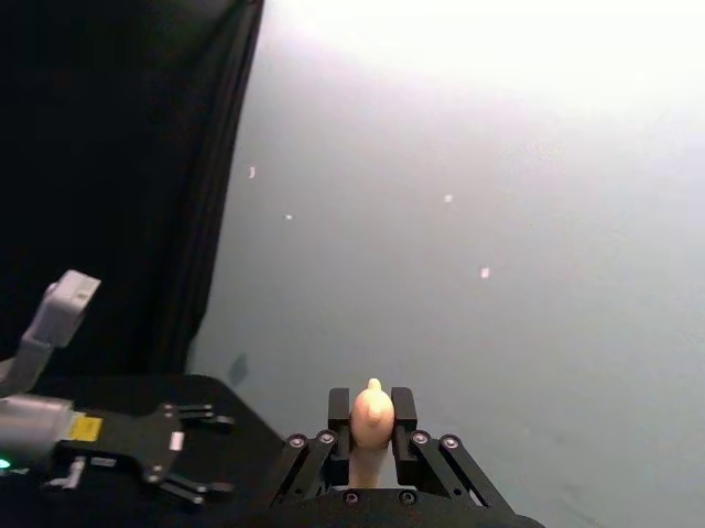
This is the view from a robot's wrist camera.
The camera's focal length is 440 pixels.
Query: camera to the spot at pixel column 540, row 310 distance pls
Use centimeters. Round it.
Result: 46 centimeters.
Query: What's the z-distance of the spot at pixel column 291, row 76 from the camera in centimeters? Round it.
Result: 89 centimeters.
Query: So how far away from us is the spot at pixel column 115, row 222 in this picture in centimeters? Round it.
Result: 93 centimeters.
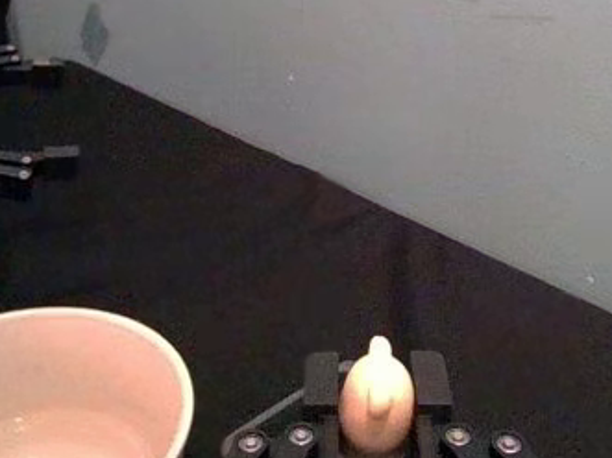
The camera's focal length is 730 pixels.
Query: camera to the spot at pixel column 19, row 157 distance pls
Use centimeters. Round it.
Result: 37 centimeters.
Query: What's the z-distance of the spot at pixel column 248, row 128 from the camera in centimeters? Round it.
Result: 69 centimeters.
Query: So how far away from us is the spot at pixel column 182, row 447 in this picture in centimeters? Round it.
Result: 27 centimeters.
